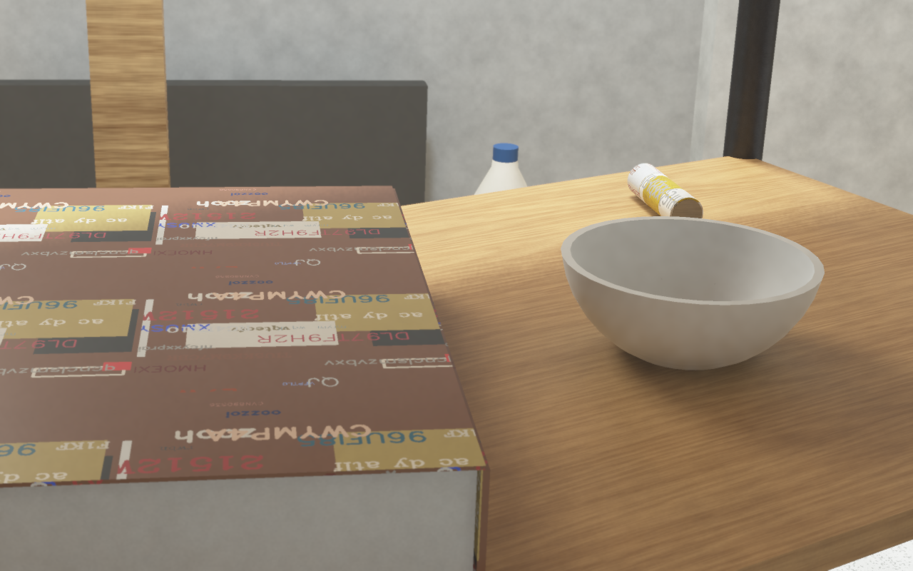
Input: How far do you reckon the point at 719,136 is from the battery at 662,193? Round it.
Output: ~177 cm
Input: What's the range from the camera to the bowl at 690,274? Round it.
Output: ~49 cm
Input: What distance is the point at 325,345 from the camera at? Round it.
Output: ~37 cm
Input: Which one is closer to the lens, the point at 719,136 or the point at 899,216, in this image?
Output: the point at 899,216
Input: Range to the point at 496,509? Round it.
Output: ~36 cm
Input: Tell me if the battery at 662,193 is nearer to the camera than 80 cm. Return a boolean.
Output: true
Input: Assess if the point at 299,227 is at a larger distance from the camera than the point at 699,158. Return a boolean.
Output: false
Input: Checking: how far is the bowl at 690,274 from the point at 899,216? Round it.
Output: ~16 cm
